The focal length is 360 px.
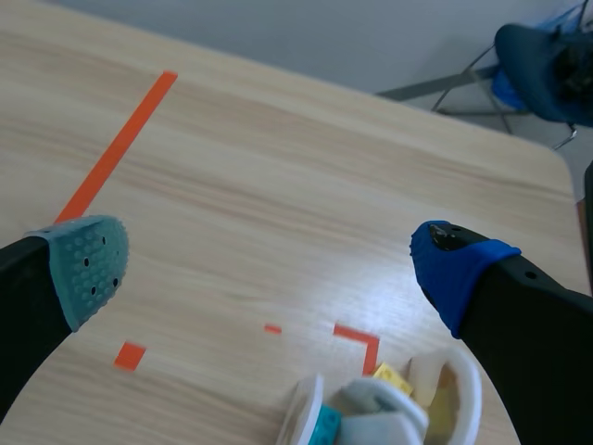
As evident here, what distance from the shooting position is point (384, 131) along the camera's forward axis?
473mm

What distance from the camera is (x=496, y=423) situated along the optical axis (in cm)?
32.2

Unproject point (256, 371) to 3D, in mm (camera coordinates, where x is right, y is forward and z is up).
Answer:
(-40, 312, -130)

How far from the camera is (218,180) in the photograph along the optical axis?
39.8 centimetres

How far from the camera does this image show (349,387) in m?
0.285

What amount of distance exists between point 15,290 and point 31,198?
0.348m

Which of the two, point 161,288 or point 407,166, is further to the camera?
point 407,166

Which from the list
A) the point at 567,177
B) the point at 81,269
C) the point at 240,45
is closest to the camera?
the point at 81,269

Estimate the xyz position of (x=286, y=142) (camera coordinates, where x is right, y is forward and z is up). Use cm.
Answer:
(-1.9, 43.9, 9.5)

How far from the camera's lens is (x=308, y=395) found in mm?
251

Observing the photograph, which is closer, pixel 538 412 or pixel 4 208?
pixel 538 412

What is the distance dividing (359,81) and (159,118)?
1149 mm

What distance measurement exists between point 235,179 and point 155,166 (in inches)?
3.48

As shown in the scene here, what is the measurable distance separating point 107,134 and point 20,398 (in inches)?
10.50

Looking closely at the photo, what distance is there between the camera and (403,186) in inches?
17.09

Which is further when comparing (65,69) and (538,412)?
(65,69)

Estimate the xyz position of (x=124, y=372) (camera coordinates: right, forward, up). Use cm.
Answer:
(-14.7, 29.6, -12.5)

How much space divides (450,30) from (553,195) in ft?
3.712

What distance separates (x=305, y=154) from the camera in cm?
43.4

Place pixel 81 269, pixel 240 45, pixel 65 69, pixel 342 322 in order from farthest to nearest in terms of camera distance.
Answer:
pixel 240 45
pixel 65 69
pixel 342 322
pixel 81 269

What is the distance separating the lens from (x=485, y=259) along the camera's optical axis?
8.3 centimetres

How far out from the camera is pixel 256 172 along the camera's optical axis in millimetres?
410

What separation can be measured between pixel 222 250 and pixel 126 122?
0.198m
